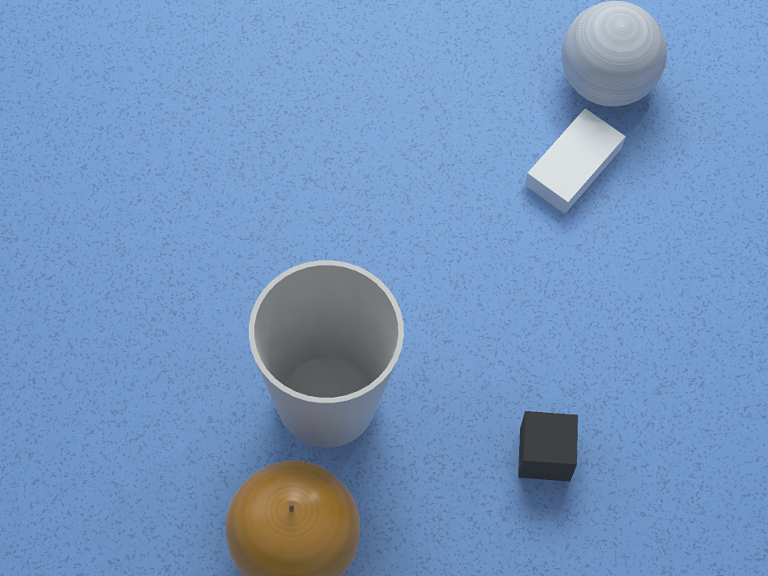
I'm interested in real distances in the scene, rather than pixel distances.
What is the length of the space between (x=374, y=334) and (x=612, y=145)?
0.217 meters

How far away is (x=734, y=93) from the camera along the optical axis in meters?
1.162

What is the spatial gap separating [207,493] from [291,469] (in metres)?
0.080

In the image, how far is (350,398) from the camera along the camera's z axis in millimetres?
951

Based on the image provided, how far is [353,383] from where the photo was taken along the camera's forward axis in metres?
1.067

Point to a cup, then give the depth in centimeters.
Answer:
(326, 348), 106.4 centimeters

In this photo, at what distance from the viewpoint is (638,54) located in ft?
3.616

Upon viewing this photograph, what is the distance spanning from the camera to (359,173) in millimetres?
1130

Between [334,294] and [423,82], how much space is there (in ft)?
0.690

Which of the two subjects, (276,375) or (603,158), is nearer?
(276,375)

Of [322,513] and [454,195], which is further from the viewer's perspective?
[454,195]

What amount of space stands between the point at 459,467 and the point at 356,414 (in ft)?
0.305

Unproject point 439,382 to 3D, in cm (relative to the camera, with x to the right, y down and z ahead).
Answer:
(3.4, 5.7, 107.3)

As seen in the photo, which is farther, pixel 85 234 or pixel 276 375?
pixel 85 234

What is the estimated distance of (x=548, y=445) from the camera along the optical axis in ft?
3.365

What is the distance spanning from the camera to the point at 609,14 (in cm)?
110.8

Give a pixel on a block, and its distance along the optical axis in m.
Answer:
(574,161), 1.119 m

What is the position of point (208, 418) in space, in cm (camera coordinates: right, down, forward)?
(-10.5, 7.8, 105.9)

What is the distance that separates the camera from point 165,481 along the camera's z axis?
1043mm
